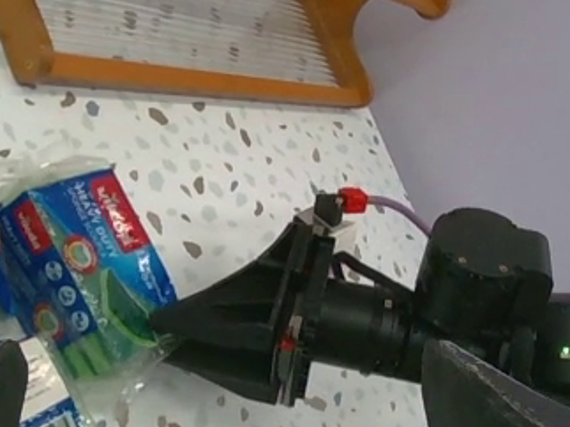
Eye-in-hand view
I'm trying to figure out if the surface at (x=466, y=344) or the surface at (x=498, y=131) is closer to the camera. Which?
The surface at (x=466, y=344)
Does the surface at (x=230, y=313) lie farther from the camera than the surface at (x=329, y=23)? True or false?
False
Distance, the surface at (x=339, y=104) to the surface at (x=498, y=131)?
20.5 cm
